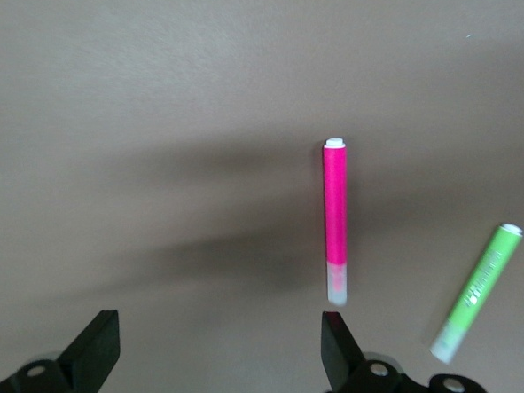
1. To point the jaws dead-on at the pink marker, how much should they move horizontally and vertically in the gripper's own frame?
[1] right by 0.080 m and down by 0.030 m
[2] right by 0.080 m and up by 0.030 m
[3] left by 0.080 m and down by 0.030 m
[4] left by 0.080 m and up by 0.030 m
2
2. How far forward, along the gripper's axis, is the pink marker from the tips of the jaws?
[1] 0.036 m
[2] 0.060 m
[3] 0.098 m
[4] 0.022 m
3
